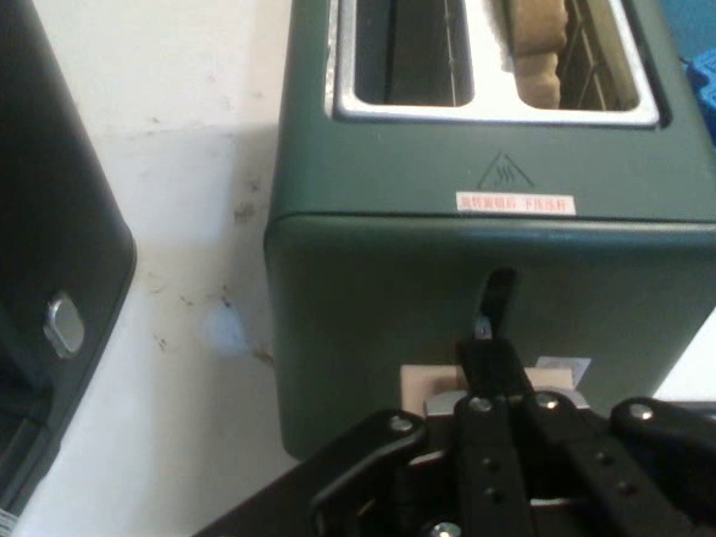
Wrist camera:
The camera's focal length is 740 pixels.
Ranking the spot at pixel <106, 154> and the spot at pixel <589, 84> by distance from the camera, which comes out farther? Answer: the spot at pixel <106, 154>
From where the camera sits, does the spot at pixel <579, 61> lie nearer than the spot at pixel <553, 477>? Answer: no
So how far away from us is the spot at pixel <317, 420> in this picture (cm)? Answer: 27.1 centimeters
